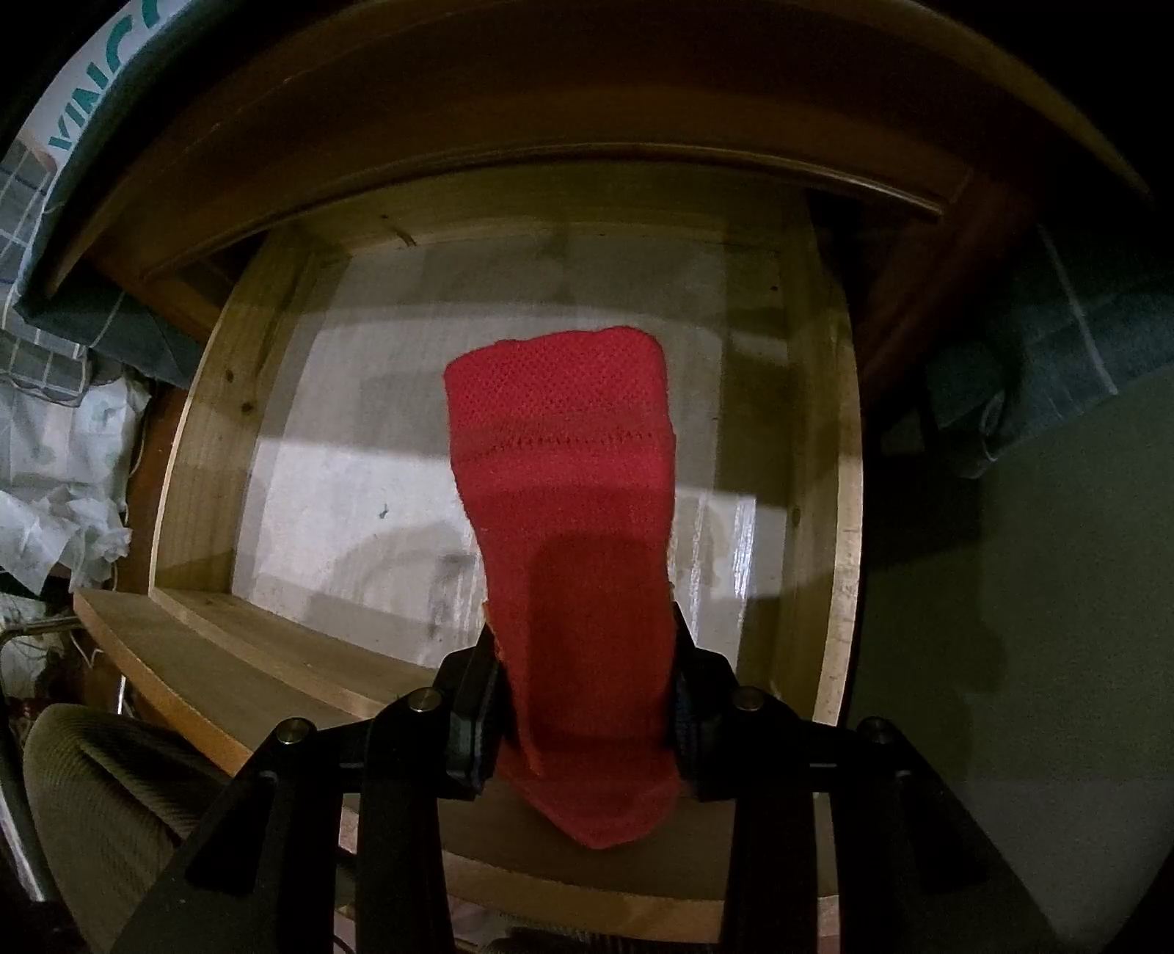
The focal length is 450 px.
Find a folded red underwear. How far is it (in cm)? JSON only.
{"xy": [573, 528], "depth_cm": 9.2}
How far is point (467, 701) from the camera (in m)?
0.08
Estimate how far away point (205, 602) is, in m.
0.20
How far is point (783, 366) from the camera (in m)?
0.22
